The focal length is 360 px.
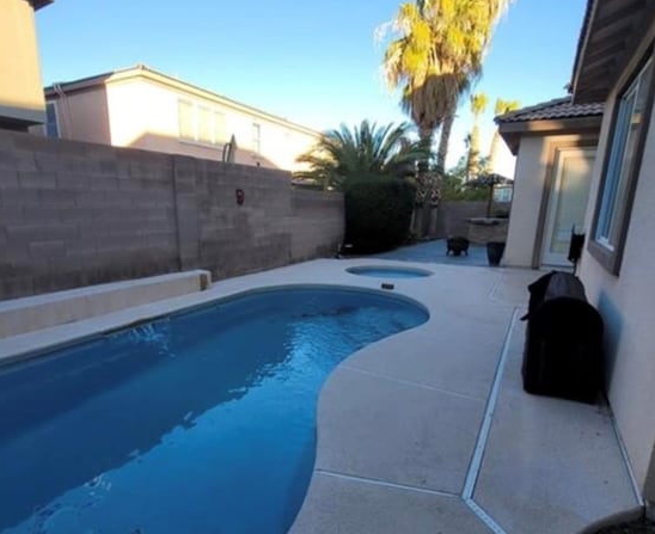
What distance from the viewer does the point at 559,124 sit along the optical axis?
7.41m

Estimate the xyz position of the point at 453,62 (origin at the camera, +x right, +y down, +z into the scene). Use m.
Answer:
(4.36, -7.09, 12.40)

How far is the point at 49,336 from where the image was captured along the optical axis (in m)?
4.29

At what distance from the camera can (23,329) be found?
14.2 ft

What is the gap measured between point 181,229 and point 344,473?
5.74 metres

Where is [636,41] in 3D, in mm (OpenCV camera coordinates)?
(2923, -2142, 3413)

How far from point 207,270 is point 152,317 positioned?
7.17 ft

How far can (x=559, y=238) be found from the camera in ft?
26.6

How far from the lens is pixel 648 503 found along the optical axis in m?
1.94

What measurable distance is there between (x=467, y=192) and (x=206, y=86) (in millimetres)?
13597

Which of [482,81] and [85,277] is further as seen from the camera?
[482,81]

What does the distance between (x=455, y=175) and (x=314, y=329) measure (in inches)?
817

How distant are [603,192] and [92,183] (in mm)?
6912

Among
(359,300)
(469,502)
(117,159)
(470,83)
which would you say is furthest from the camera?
(470,83)

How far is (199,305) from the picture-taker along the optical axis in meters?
5.91

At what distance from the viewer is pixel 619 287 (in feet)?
9.77

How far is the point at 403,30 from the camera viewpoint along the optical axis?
12.5 m

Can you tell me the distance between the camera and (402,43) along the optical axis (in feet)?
41.1

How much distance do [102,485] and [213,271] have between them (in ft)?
17.1

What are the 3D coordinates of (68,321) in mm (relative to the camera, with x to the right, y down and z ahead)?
(-3408, 718, 4759)

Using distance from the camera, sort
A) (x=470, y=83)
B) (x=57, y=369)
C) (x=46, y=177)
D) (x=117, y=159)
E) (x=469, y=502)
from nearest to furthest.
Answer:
(x=469, y=502) < (x=57, y=369) < (x=46, y=177) < (x=117, y=159) < (x=470, y=83)

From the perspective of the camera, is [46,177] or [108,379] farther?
[46,177]
